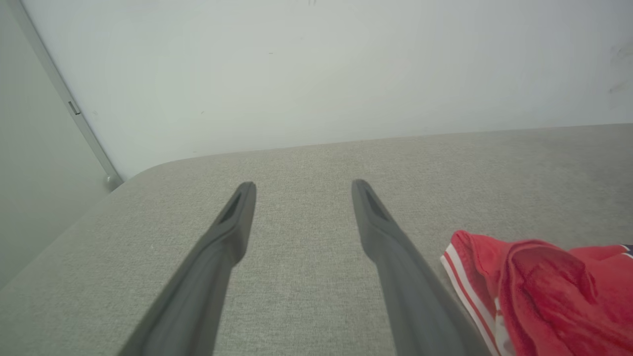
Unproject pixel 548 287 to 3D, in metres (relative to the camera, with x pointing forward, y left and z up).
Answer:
(0.139, -0.140, -0.071)

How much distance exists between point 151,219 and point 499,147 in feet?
1.727

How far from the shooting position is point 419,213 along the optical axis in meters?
0.266

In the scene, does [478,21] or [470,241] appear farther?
[478,21]

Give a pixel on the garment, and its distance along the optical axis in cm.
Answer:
[544,281], 14.2 cm

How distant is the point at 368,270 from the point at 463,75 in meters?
0.560

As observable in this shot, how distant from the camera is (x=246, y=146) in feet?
2.226

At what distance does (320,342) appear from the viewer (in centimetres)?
17.3

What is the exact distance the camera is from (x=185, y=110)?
25.02 inches

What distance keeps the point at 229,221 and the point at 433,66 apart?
621mm

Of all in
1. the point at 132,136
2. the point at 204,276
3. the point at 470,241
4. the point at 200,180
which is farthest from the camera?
the point at 132,136

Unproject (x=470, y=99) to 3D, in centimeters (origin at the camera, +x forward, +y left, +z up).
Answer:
(59.3, -38.0, 17.9)

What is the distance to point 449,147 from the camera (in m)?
0.394

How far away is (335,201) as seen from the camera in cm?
30.0

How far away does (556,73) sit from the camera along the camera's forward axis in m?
0.552

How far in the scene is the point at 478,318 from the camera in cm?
16.8

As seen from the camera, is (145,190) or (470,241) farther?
(145,190)

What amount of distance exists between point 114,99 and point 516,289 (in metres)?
0.867
